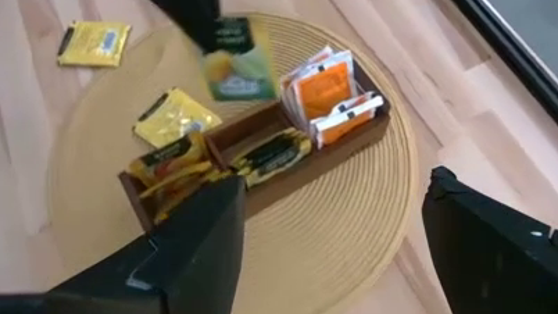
The depth of the spot at pixel x=104, y=91 is 50 cm.
Looking at the spot at pixel x=383, y=179 and the spot at pixel x=113, y=270, the camera sits closer to the spot at pixel x=113, y=270.
The spot at pixel x=406, y=270 is at a depth of 42 cm.
From the lens, the spot at pixel x=58, y=75 is about 51 cm away.
